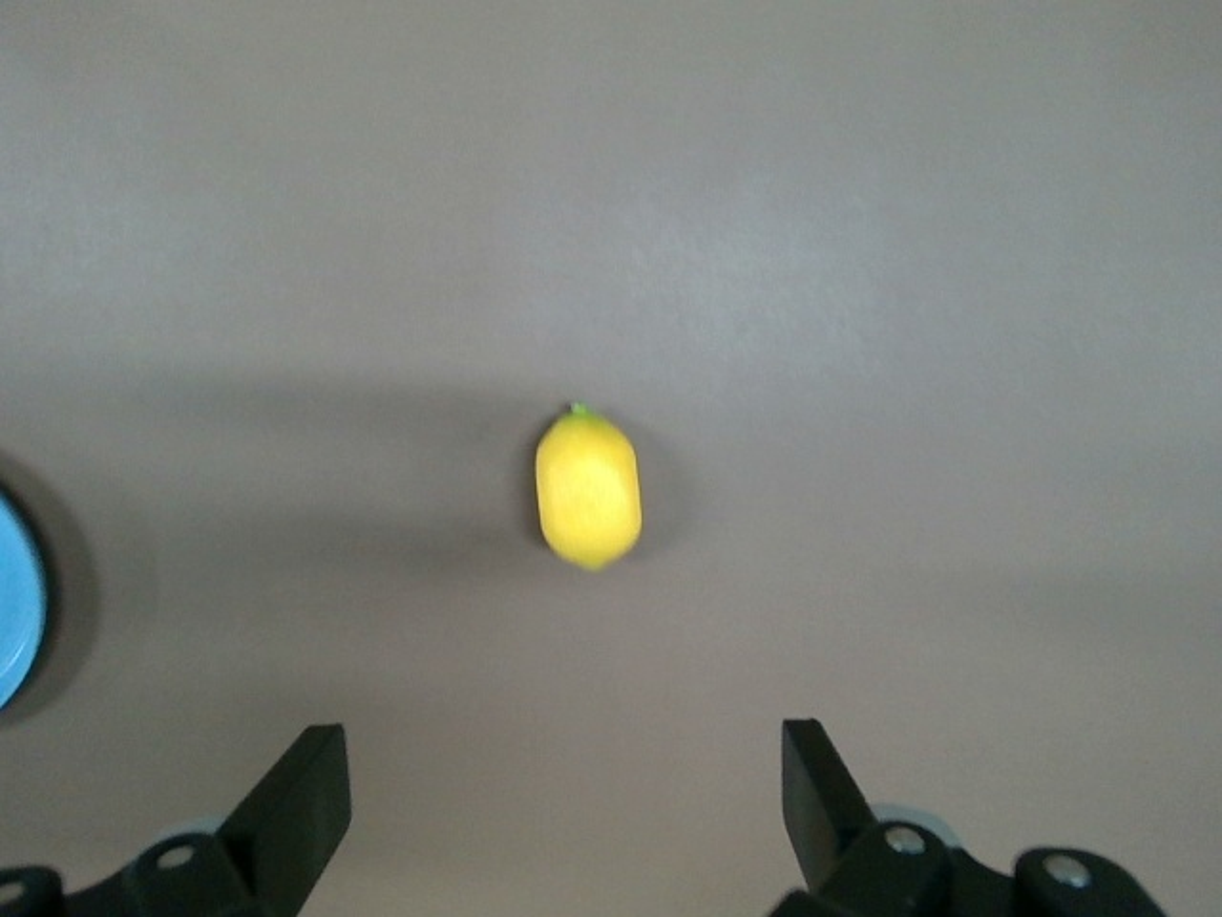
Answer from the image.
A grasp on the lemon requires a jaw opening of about 2.1 inches.
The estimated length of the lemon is 3.6 inches.
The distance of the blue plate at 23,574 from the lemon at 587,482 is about 13.8 inches.
